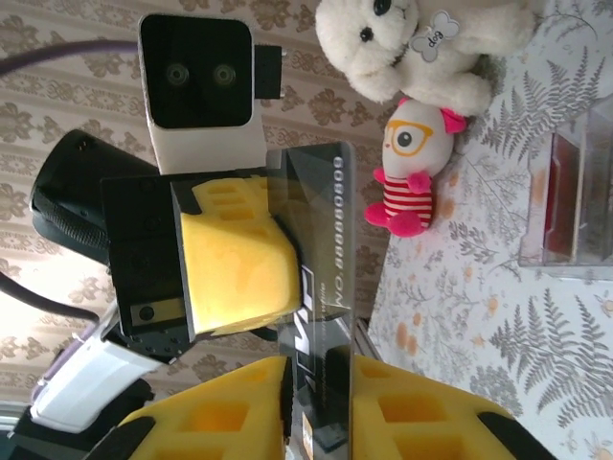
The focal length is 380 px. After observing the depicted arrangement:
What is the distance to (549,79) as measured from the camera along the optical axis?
0.355 meters

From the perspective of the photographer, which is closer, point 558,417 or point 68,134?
point 68,134

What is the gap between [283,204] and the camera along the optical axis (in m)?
0.093

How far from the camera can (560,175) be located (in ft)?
0.857

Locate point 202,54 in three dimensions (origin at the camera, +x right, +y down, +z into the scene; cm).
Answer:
(-4.2, -6.8, 14.5)

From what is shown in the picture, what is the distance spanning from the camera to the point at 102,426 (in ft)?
1.273

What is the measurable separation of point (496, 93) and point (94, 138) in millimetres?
423

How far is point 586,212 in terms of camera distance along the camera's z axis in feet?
0.757

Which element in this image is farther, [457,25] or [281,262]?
[457,25]

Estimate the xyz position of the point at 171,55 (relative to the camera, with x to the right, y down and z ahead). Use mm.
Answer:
(-52, -66, 141)

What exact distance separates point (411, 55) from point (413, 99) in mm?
89

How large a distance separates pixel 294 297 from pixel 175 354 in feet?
0.748

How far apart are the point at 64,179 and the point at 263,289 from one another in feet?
0.538

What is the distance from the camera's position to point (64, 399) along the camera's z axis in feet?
1.103

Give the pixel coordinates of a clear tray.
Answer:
(575,259)

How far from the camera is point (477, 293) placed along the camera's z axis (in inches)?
16.13

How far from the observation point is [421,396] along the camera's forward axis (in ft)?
0.229

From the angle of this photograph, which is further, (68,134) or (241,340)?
(241,340)
